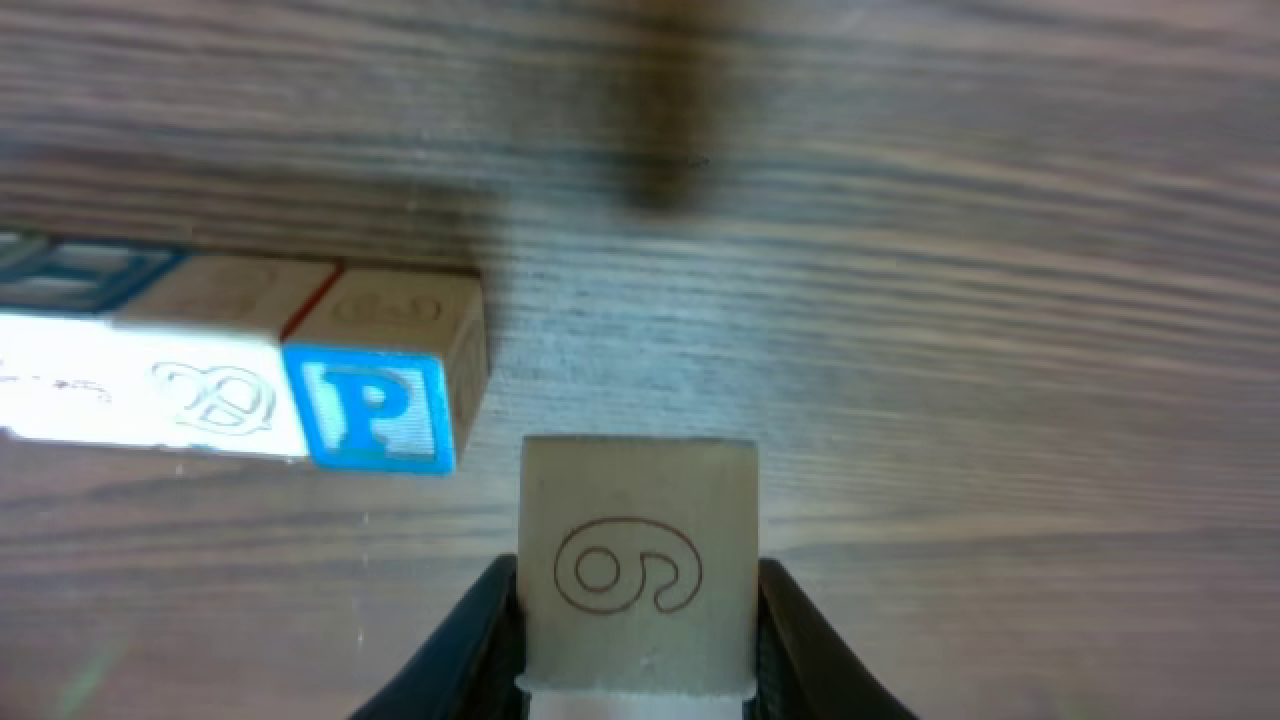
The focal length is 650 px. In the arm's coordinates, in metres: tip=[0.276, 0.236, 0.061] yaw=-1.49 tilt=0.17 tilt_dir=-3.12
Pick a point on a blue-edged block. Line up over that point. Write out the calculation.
Blue-edged block: pixel (371, 393)
Going straight down, the gripper lands at: (638, 350)
Offset right in the image ≈ -0.049 m
Offset up in the image ≈ 0.010 m (measured in the arm's xy plane; from this camera angle, the point appears below the landing spot)
Image right, in the arm's axes = (cos(yaw), sin(yaw)) = (cos(-1.49), sin(-1.49)) = (0.081, -0.997)
Image up, in the arm's axes = (-sin(yaw), cos(yaw)) = (0.997, 0.081)
Move = offset right × image right + offset up × image up = -0.049 × (0.081, -0.997) + 0.010 × (0.997, 0.081) = (0.006, 0.050) m
Target = tip + move = (0.276, 0.236) + (0.006, 0.050) = (0.282, 0.286) m
Distance to move = √(0.006² + 0.050²) = 0.050 m
Lined up to begin with (within 0.02 m)? 0.050 ≥ 0.02, so no
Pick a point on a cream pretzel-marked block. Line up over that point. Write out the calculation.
Cream pretzel-marked block: pixel (203, 327)
Going straight down, the gripper lands at: (638, 350)
Offset right in the image ≈ -0.077 m
Offset up in the image ≈ 0.022 m
Image right, in the arm's axes = (cos(yaw), sin(yaw)) = (cos(-1.49), sin(-1.49)) = (0.081, -0.997)
Image up, in the arm's axes = (-sin(yaw), cos(yaw)) = (0.997, 0.081)
Move = offset right × image right + offset up × image up = -0.077 × (0.081, -0.997) + 0.022 × (0.997, 0.081) = (0.016, 0.079) m
Target = tip + move = (0.276, 0.236) + (0.016, 0.079) = (0.292, 0.315) m
Distance to move = √(0.016² + 0.079²) = 0.081 m
Lined up to begin with (within 0.02 m)? 0.081 ≥ 0.02, so no
